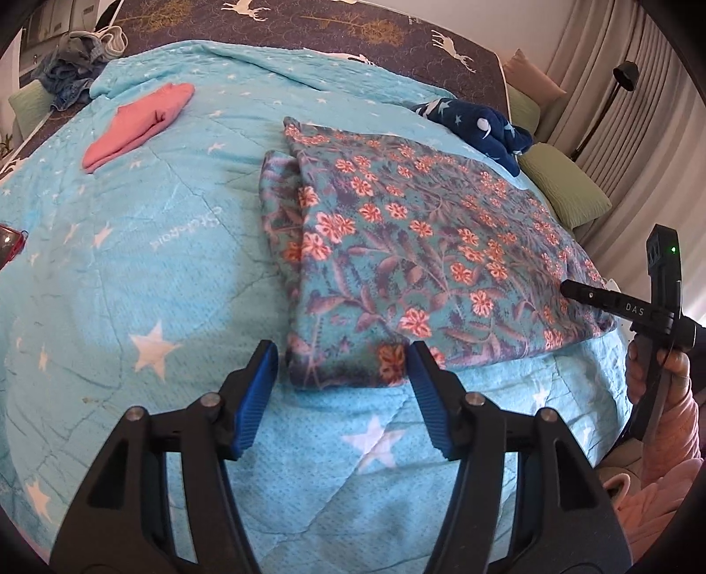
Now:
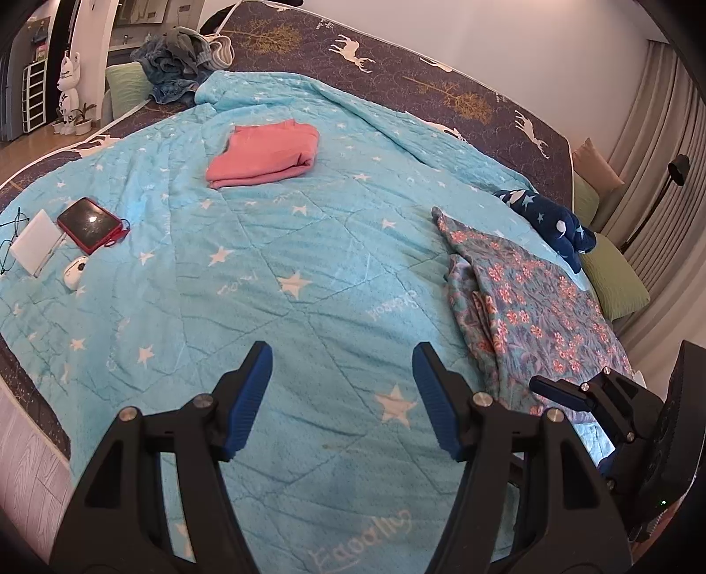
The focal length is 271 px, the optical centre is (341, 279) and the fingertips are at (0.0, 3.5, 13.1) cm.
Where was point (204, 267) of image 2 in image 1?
[61, 248]
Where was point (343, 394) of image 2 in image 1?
[105, 341]
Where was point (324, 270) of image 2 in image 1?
[128, 213]
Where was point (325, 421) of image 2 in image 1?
[87, 372]
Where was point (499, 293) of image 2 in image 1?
[348, 185]
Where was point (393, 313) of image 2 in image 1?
[180, 238]
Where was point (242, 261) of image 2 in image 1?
[81, 230]
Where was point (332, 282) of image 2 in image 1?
[131, 222]
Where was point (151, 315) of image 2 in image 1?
[27, 306]
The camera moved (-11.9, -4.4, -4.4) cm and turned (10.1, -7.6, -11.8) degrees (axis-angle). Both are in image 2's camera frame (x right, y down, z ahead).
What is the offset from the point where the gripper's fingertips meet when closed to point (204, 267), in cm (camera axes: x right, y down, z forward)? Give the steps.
Same point in image 1: (61, 248)
Lens distortion: too large to triangulate
Depth ≈ 24.7 cm
Right of the camera ≈ -13.7 cm
Down from the camera ≈ -1.2 cm
From the fingertips = (right, down, depth) - fingertips = (-13.7, -1.2, 24.7) - (0.0, 3.5, 13.1) = (-13.7, -4.7, 11.6) cm
Between the fingers? no
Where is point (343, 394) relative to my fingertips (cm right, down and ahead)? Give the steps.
Same point in image 1: (105, 341)
Lens distortion: too large to triangulate
Depth ≈ 15.7 cm
Right of the camera ≈ 0.1 cm
Down from the camera ≈ 7.1 cm
From the fingertips = (right, down, depth) - fingertips = (0.1, 7.1, 15.7) - (0.0, 3.5, 13.1) = (0.1, 3.6, 2.6) cm
Between the fingers? no
